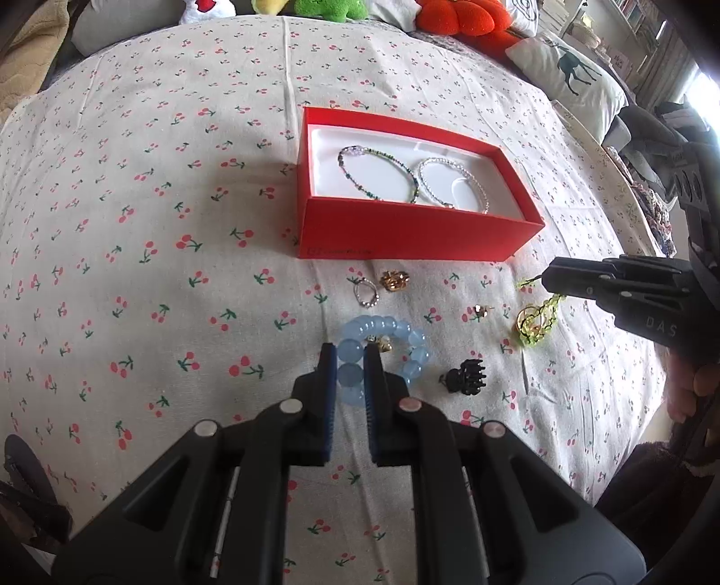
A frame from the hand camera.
Of the pair pixel (328, 511) and the red box located at (405, 234), the one farther out is the red box located at (405, 234).
Of the pair pixel (265, 120) and the cherry-print bed cover located at (135, 203), the one farther out is pixel (265, 120).
Of the pair pixel (284, 324) and pixel (546, 206), the one farther out is pixel (546, 206).
Of the pair pixel (315, 96) and pixel (199, 382), the one farther out is pixel (315, 96).
In camera coordinates, pixel (551, 424) has a depth of 15.2 centimeters.
The distance from the red box located at (405, 234) to the cherry-print bed cover located at (135, 203) is 19.4 centimeters.
